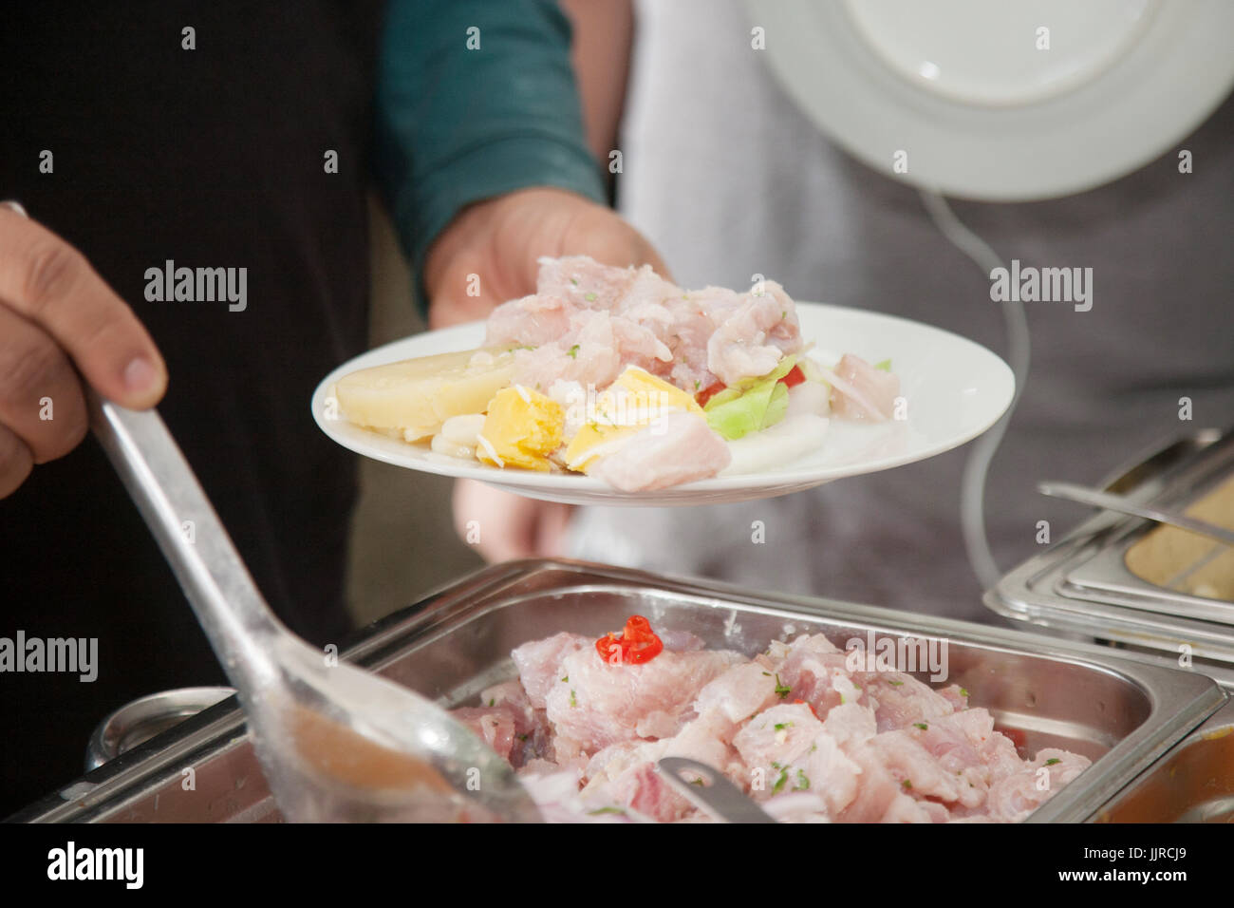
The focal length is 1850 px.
Q: camera to point (367, 710) distance pls
Give it in centimeters. Round it.
A: 58
Q: Measure how far the boiled potato slice located at (423, 390) and the serving spoon in tray located at (295, 681) are from each other. Give it in centimeters. Round it.
A: 15
Q: Find the distance between the boiled potato slice located at (423, 390) and the camera. Give it in centimeters. Round it.
A: 70
Q: How much distance separates the camera from the metal serving tray located at (712, 613), in centimeters? Round it.
A: 79
Q: whats closer to the camera point (1000, 23) or the serving spoon in tray located at (295, 681)
A: serving spoon in tray located at (295, 681)
Q: Does point (819, 85) lie beyond 150 centimeters of the camera? Reply YES or NO.
A: NO
Q: Next, the distance between the metal serving tray located at (712, 613) and point (819, 85). Give it in centimeters. Round it.
A: 40
Q: Point (367, 710) is how far from point (339, 26), in centimeters? Round it.
A: 51
